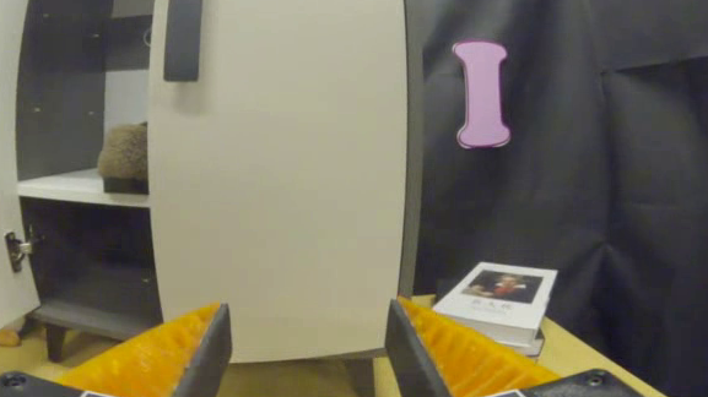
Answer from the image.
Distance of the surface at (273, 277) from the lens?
Roughly 39.2cm from the viewpoint.

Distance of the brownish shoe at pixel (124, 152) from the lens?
Roughly 35.4cm from the viewpoint.

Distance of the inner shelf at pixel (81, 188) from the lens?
Roughly 39.8cm from the viewpoint.

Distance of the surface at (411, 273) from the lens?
Roughly 42.7cm from the viewpoint.

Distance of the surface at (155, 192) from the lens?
Roughly 35.1cm from the viewpoint.

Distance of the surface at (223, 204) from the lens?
Roughly 36.6cm from the viewpoint.

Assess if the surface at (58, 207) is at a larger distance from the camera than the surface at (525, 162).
No.

